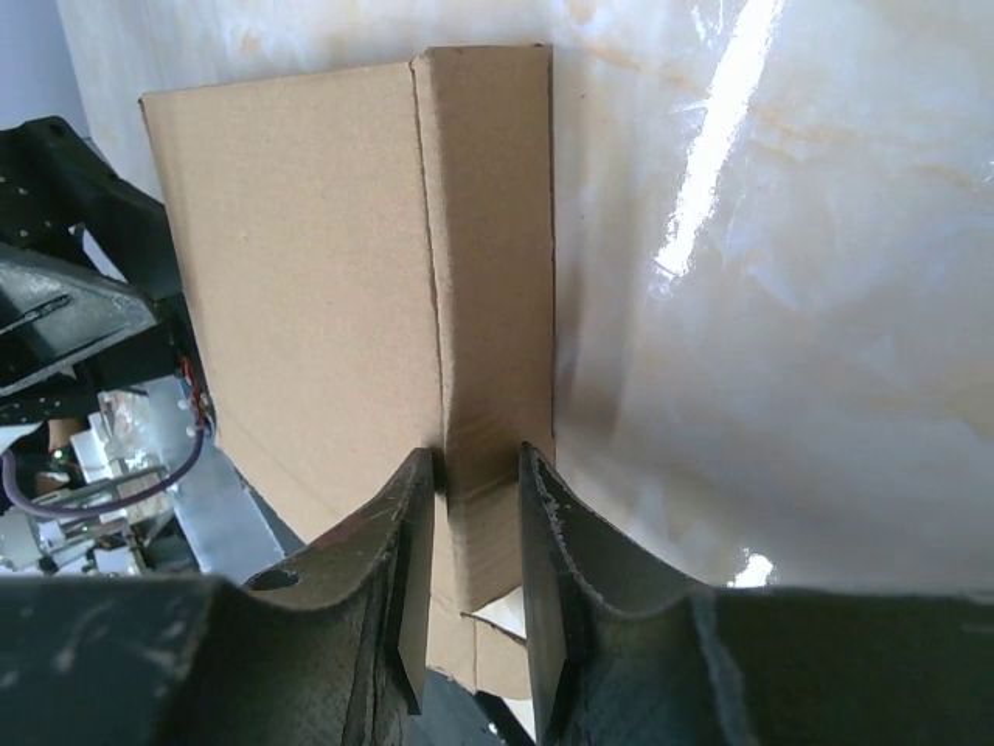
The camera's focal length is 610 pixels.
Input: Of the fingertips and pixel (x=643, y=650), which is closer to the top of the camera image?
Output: The fingertips
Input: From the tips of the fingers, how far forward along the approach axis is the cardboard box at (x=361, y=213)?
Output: About 4 centimetres
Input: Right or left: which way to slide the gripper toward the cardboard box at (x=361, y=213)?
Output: Left
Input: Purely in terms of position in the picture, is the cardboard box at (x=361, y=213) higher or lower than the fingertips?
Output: Higher
